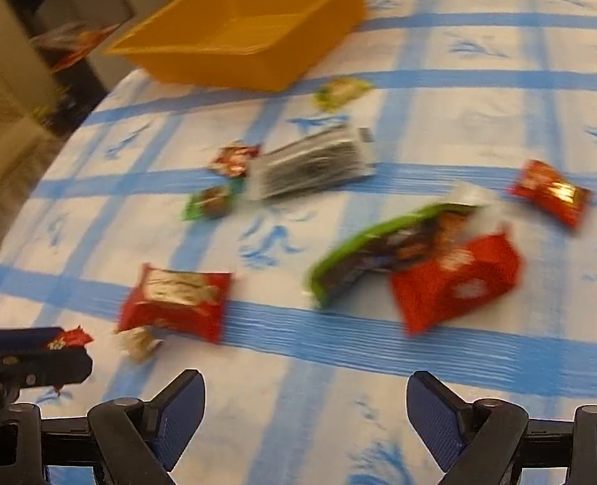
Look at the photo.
**So is the surface at [398, 97] further from the camera than 32 in, would you say? Yes or no?**
No

**So is the surface at [541, 395] further from the camera than 4.6 in, would you say? Yes or no?**
Yes

**So is the surface at [16, 32] further from the camera than 46 in, would you say? Yes or no?**
Yes

**So is the surface at [297, 109] further from the camera than 12 in, would you say? Yes or no?**
Yes

**So is the surface at [576, 304] further from the camera than 20 in, would you say? Yes or no?**
No

**So is the surface at [582, 329] further from the camera than 3.3 in, would you say? Yes or no?**
Yes

